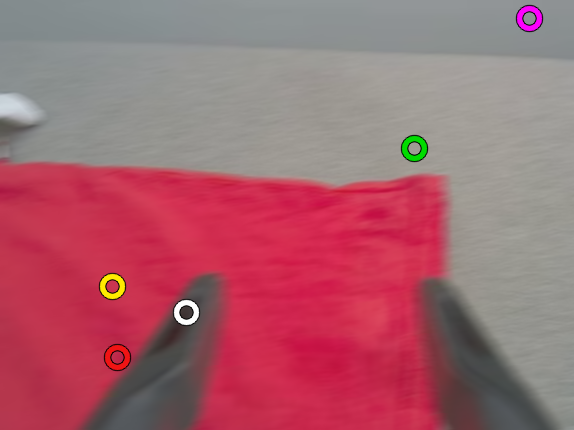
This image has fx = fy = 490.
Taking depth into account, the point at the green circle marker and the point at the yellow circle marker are 204 mm apart.
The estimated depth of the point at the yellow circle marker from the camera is 254 mm.
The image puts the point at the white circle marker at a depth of 94 mm.
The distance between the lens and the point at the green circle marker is 322 mm.
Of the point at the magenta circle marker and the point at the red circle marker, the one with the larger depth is the point at the magenta circle marker.
